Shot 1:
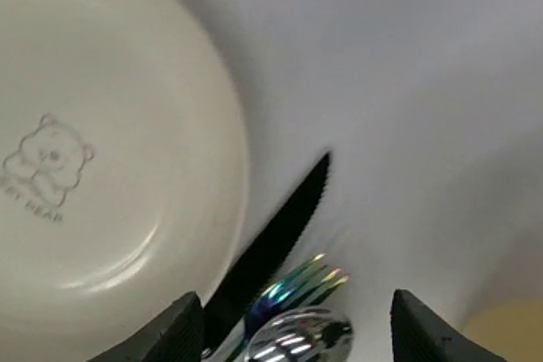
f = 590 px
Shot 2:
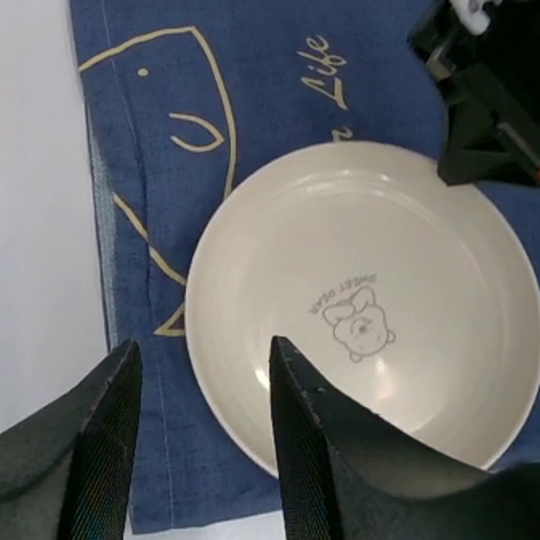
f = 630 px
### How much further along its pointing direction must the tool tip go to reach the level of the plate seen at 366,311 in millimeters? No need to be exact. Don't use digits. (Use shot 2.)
One hundred thirty-two millimetres

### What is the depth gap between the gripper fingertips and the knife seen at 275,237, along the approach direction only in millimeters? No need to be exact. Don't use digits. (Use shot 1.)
Ninety-eight millimetres

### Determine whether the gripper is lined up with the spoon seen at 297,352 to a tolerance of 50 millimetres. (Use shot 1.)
No

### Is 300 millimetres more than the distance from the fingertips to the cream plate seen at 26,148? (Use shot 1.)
Yes

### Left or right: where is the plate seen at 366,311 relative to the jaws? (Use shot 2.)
Right

